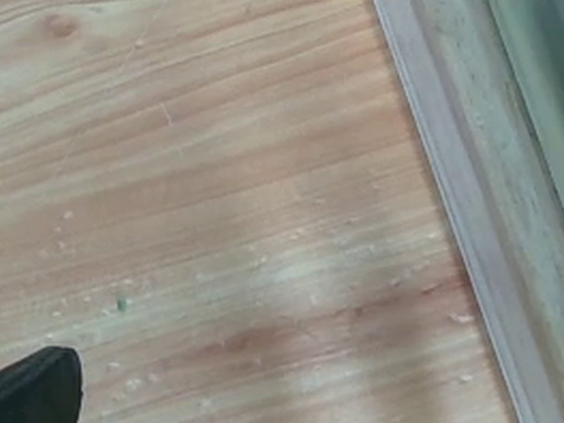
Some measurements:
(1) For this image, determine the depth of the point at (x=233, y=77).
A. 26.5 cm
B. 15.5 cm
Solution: A. 26.5 cm
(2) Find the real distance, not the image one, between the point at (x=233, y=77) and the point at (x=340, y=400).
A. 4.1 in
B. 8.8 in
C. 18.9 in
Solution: A. 4.1 in
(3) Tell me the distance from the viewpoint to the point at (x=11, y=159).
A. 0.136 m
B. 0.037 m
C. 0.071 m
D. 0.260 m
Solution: D. 0.260 m
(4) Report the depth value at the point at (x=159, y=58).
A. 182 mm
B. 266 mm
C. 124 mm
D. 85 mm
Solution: B. 266 mm
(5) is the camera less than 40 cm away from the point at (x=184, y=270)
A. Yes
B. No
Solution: A. Yes
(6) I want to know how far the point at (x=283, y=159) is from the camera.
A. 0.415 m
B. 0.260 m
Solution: B. 0.260 m
